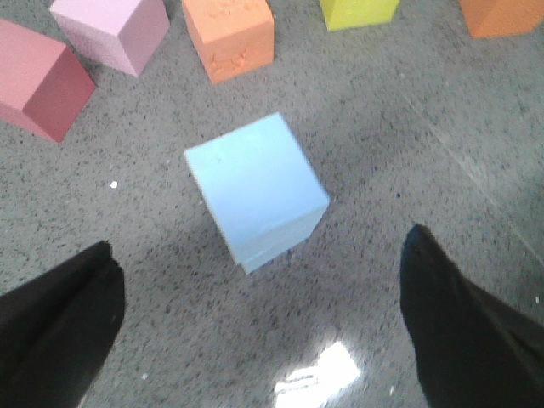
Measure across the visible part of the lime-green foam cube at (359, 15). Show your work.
True span ≈ 6.5 cm
Edge pixels: (324, 15), (393, 15)
Span in the image = 393 − 324 = 69 px
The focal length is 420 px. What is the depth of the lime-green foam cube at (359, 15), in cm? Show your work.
Distance = focal length × true span ÷ span in the image = 420 × 6.5 ÷ 69 = 39.6 cm
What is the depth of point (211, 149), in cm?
22.7
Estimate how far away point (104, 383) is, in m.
0.296
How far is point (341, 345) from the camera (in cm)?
30.8
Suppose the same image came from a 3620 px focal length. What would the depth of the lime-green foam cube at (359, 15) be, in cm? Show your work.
Distance = focal length × true span ÷ span in the image = 3620 × 6.5 ÷ 69 = 341.0 cm
